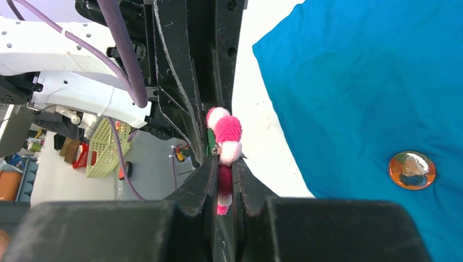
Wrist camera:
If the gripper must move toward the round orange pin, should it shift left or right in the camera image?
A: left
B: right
B
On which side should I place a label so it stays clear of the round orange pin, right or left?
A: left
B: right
A
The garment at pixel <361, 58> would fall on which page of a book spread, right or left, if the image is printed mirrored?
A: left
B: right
A
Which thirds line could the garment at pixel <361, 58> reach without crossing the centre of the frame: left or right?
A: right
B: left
A
